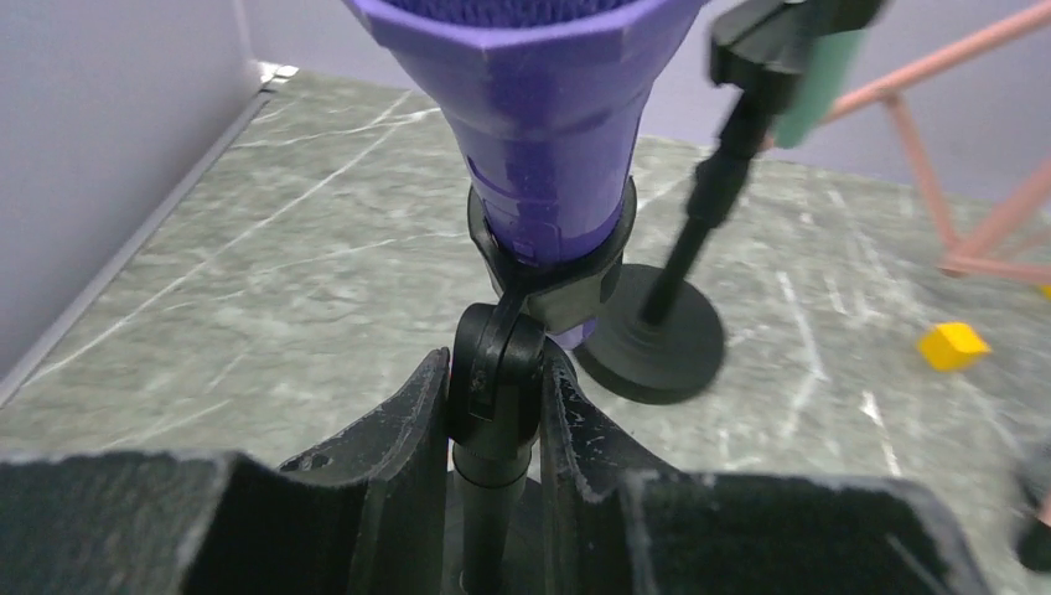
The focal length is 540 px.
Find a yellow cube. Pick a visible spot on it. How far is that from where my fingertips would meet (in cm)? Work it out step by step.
Where the fingertips would meet: pixel (502, 363), depth ≈ 14.9 cm
Yellow cube: pixel (953, 347), depth ≈ 36.8 cm
Forward = object depth - fingertip depth = 36.8 - 14.9 = 21.9 cm
Right of the fingertips ≈ 30.5 cm
Down from the fingertips ≈ 1.5 cm
Distance = √(forward² + right² + down²) = √(21.9² + 30.5² + 1.5²) = 37.6 cm
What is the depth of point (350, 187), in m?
0.427
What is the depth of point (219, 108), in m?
0.487
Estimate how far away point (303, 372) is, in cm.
31.5
